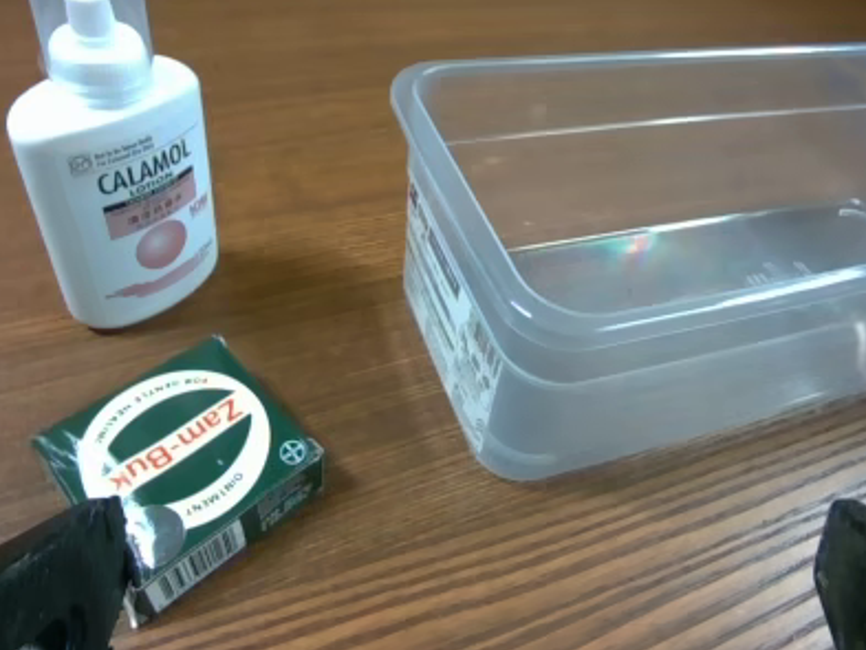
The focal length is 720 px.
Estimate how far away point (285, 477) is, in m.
0.214
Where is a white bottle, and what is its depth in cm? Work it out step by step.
Position in the image: (106, 128)
Opposite edges: (13, 149), (200, 89)
Apparent span = sqrt((200 - 13)^2 + (149 - 89)^2) = 196 px
True span: about 5.9 cm
Depth = focal length * true span / apparent span = 720 * 5.9 / 196 = 21.7 cm
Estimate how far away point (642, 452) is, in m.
0.273
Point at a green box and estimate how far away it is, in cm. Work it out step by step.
Position in the image: (190, 446)
Opposite edges: (137, 380), (237, 553)
Apparent span = sqrt((237 - 137)^2 + (553 - 380)^2) = 200 px
True span: about 6.4 cm
Depth = focal length * true span / apparent span = 720 * 6.4 / 200 = 23.0 cm
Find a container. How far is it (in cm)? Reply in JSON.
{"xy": [688, 269], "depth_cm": 35.0}
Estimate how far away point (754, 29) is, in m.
0.584
